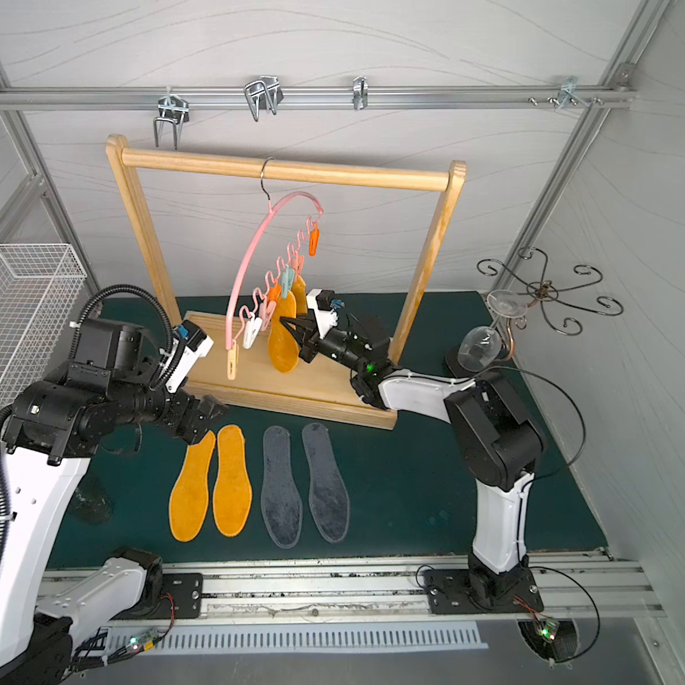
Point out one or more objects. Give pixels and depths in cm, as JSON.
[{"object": "dark grey insole", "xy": [330, 503], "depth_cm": 85.6}, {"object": "aluminium top rail", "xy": [613, 96], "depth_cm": 80.1}, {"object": "wine glass", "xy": [480, 347], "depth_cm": 87.5}, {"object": "metal glass holder stand", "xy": [499, 278], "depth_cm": 120.2}]
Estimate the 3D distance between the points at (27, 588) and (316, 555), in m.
0.551
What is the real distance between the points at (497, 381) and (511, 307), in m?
0.255
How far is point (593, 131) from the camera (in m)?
0.879
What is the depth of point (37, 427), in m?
0.399
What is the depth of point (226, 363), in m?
0.675
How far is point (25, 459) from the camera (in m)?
0.393
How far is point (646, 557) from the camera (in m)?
0.772
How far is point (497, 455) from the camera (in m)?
0.527
